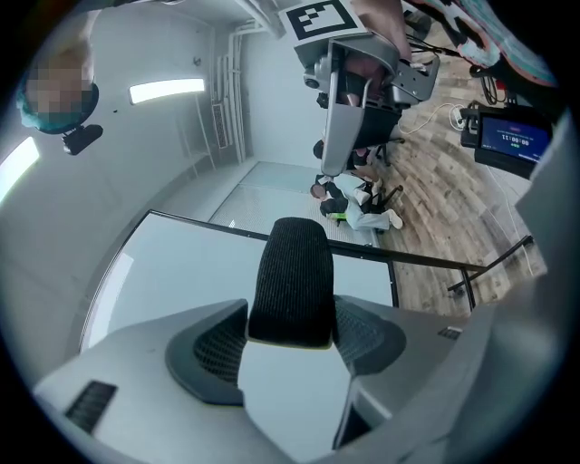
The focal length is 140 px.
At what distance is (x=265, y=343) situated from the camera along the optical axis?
8.6cm

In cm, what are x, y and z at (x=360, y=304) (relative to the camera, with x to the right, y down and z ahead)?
(5.0, 5.1, 8.3)

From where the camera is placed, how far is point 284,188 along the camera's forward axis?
2.365 meters

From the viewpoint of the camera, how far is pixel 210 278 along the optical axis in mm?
286

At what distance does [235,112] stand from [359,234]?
10.599 ft

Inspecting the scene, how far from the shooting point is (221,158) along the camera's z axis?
289.4 cm

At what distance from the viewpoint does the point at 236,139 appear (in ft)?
8.562

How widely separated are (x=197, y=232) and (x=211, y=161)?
117.35 inches

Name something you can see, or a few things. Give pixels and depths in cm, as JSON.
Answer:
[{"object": "eraser", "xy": [291, 281], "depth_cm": 10.4}]

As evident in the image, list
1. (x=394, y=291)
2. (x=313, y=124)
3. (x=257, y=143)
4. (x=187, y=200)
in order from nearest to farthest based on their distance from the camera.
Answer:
(x=394, y=291)
(x=187, y=200)
(x=313, y=124)
(x=257, y=143)

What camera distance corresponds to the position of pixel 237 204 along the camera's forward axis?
202.6 cm

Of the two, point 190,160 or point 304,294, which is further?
point 190,160

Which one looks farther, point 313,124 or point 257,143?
point 257,143

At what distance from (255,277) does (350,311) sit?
0.255 metres

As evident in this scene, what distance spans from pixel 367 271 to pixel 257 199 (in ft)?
6.656

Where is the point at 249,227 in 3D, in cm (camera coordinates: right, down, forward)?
(-51.1, -3.3, 173.0)

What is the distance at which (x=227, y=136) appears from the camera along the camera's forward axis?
2.438 m

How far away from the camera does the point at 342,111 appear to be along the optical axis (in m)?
0.094
